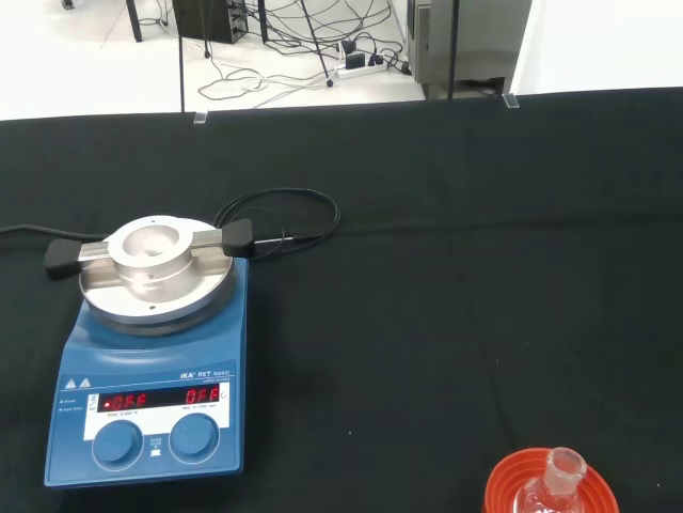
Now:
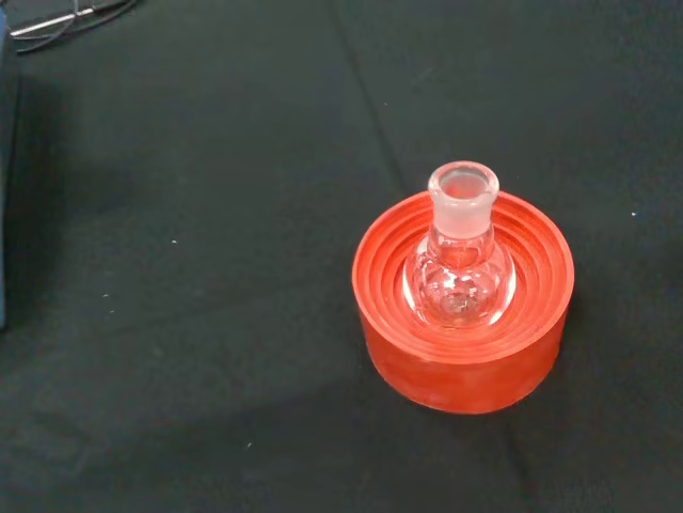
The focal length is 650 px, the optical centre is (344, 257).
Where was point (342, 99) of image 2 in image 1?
[466, 350]
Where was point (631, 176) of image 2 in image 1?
[660, 458]
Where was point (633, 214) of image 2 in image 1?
[658, 485]
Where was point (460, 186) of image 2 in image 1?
[564, 463]
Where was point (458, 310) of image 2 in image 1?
out of view
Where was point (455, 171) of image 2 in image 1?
[562, 453]
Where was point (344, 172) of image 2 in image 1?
[466, 407]
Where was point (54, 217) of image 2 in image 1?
[269, 395]
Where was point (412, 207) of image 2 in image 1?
[522, 456]
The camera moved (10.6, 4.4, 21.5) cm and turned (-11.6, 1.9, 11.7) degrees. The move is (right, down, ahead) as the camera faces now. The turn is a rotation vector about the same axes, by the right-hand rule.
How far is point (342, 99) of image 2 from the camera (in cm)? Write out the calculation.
Same point in image 1: (466, 350)
Lens distortion: small
With the camera's turn undone = (466, 350) rotated by (11.6, -1.9, -11.7) degrees = (446, 194)
Parallax in x = 446 - 342 = 104 px
Pixels from centre = 446 - 344 = 102 px
Depth = (focal length · move right - pixels from centre · move ahead) / parallax = (650 · 10.6 - 102 · 21.5) / 104 = (6890 - 2193) / 104 = 4697 / 104 = 45.2 cm
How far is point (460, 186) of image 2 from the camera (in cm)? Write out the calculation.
Same point in image 1: (564, 463)
Lens distortion: small
With the camera's turn undone = (564, 463) rotated by (11.6, -1.9, -11.7) degrees = (555, 281)
Parallax in x = 555 - 460 = 95 px
Pixels from centre = 555 - 344 = 211 px
Depth = (focal length · move right - pixels from centre · move ahead) / parallax = (650 · 10.6 - 211 · 21.5) / 95 = (6890 - 4536.5) / 95 = 2353.5 / 95 = 24.8 cm
